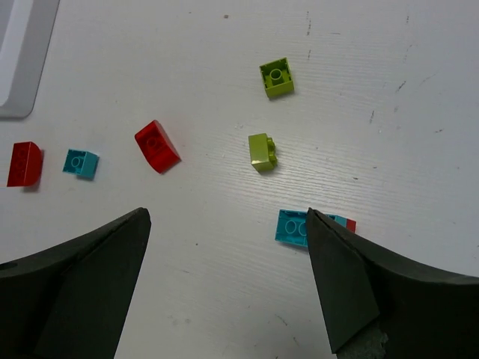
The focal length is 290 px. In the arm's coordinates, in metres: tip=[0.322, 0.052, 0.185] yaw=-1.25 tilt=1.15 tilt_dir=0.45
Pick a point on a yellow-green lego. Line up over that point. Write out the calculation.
Yellow-green lego: at (262, 146)
Going straight down, the gripper lands at: (274, 237)
Gap right in the picture ≈ -0.008 m
Gap up in the picture ≈ 0.090 m
Picture right, in the arm's axes = (cos(yaw), sin(yaw)) = (cos(-1.25), sin(-1.25)) = (0.315, -0.949)
Picture up, in the arm's axes = (-sin(yaw), cos(yaw)) = (0.949, 0.315)
Move = gap right · picture right + gap up · picture up = -0.008 · (0.315, -0.949) + 0.090 · (0.949, 0.315) = (0.083, 0.036) m
Goal = tip + move = (0.322, 0.052) + (0.083, 0.036) = (0.405, 0.088) m
Distance to move = √(0.083² + 0.036²) = 0.090 m
Lined up to begin with (within 0.02 m)? 0.090 ≥ 0.02, so no
